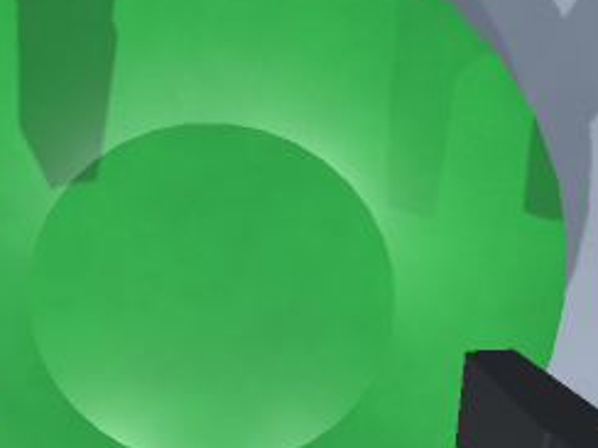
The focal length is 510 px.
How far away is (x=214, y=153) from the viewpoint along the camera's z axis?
137mm

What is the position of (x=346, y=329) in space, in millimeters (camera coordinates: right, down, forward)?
(14, 32, 151)

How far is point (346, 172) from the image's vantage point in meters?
0.142

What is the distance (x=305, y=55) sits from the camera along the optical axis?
0.422ft

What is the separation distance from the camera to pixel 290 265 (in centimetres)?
14.5

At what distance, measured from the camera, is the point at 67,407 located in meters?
0.144

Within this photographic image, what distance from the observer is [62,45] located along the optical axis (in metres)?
0.120

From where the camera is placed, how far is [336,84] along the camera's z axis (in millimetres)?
132

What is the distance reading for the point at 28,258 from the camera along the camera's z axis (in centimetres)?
13.5

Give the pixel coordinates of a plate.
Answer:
[204, 246]

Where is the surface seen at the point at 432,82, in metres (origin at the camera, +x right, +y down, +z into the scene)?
(0.030, -0.032, 0.130)
